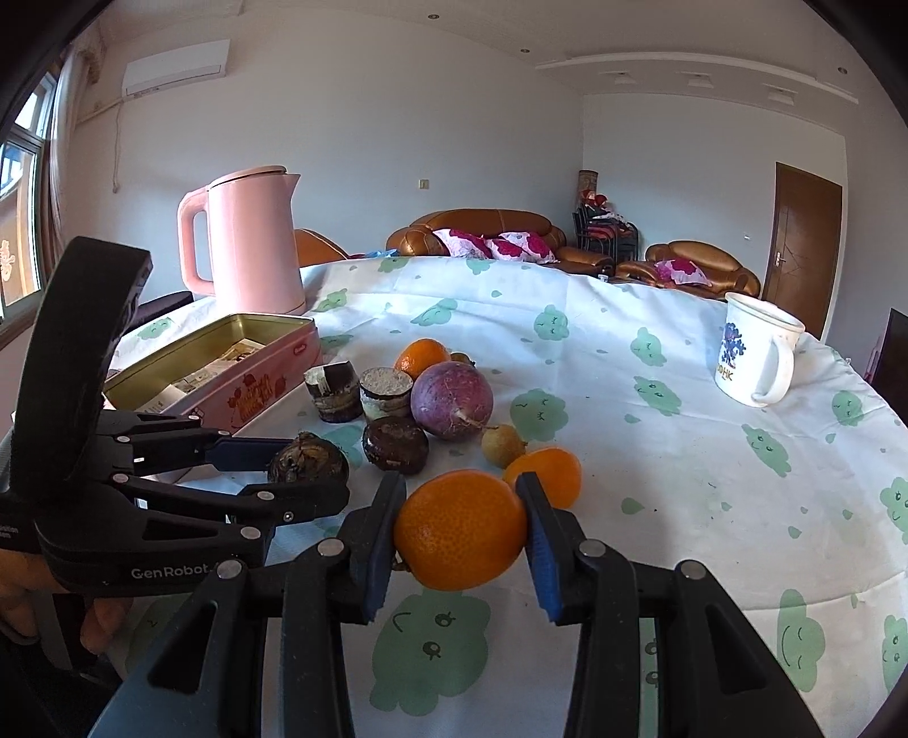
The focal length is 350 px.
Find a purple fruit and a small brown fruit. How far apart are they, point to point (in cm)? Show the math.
Purple fruit: at (452, 398), depth: about 20.2 cm
Small brown fruit: at (503, 444), depth: about 19.4 cm
Offset in the image plane: about 3.9 cm
Depth offset = 20.2 - 19.4 = 0.8 cm
Distance = sqrt(offset in the image plane^2 + depth offset^2) = sqrt(3.9^2 + 0.8^2) = 4.0 cm
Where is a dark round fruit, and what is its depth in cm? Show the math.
Position in the image: (395, 444)
Edge pixels: (362, 442), (428, 447)
Size in pixels = sqrt((428 - 362)^2 + (447 - 442)^2) = 66 px
Physical size: about 3.8 cm
Distance from the camera = focal length * physical size / size in pixels = 350 * 3.8 / 66 = 20.2 cm
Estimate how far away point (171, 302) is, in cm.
145.4
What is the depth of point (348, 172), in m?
2.215
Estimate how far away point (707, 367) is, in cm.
33.3
